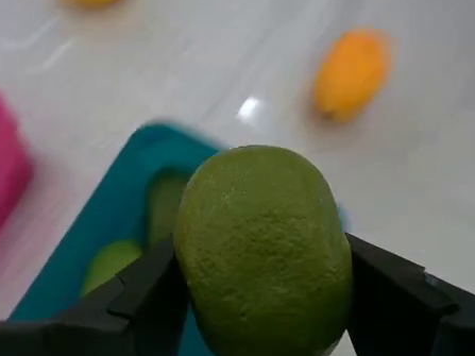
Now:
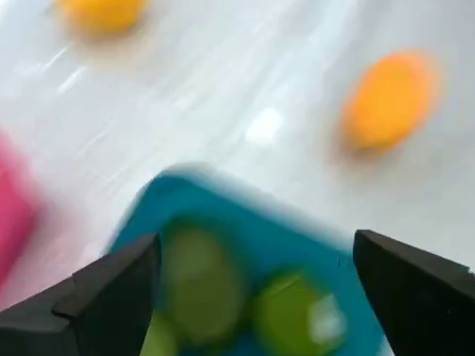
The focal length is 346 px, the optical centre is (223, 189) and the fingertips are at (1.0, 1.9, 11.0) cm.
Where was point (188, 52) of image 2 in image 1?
[173, 25]
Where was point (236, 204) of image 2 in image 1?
[210, 152]
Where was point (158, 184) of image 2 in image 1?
[141, 134]
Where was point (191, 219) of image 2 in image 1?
[173, 172]
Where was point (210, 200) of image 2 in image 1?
[188, 150]
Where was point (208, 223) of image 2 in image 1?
[187, 174]
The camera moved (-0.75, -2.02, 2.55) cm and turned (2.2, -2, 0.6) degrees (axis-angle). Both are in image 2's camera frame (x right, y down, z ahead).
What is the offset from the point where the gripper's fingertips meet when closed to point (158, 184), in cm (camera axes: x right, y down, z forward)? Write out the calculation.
Same point in image 1: (141, 134)
Lens distortion: small
With the camera's turn undone = (141, 134) rotated by (-2.2, 2, -0.6) degrees = (154, 149)
Disparity in y = 149 − 184 = -35 px
Pixels from centre = 149 − 189 = -40 px
Depth = (focal length × move down − pixels from centre × move ahead) / disparity = (346 × (-2.02) − (-40) × 2.55) / (-35) = (-698.92 − (-102)) / (-35) = -596.92 / (-35) = 17.1 cm
Right of the camera = (x − centre x) × depth / focal length = (158 − 223) × 17.1 / 346 = -3.2 cm
Down from the camera = (y − centre y) × depth / focal length = (184 − 189) × 17.1 / 346 = -0.2 cm
Offset = (right, down, depth) − fingertips = (-3.2, -0.2, 17.1) − (1.0, 1.9, 11.0) = (-4.2, -2.1, 6.1) cm
Between the fingers? no
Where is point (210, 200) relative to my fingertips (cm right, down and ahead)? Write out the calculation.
Same point in image 1: (188, 150)
Lens distortion: small
With the camera's turn undone = (188, 150) rotated by (-2.2, 2, -0.6) degrees = (200, 164)
Disparity in y = 164 − 200 = -36 px
Pixels from centre = 164 − 189 = -25 px
Depth = (focal length × move down − pixels from centre × move ahead) / disparity = (346 × (-2.02) − (-25) × 2.55) / (-36) = (-698.92 − (-63.75)) / (-36) = -635.17 / (-36) = 17.6 cm
Right of the camera = (x − centre x) × depth / focal length = (210 − 223) × 17.6 / 346 = -0.7 cm
Down from the camera = (y − centre y) × depth / focal length = (200 − 189) × 17.6 / 346 = 0.6 cm
Offset = (right, down, depth) − fingertips = (-0.7, 0.6, 17.6) − (1.0, 1.9, 11.0) = (-1.7, -1.3, 6.6) cm
Between the fingers? no
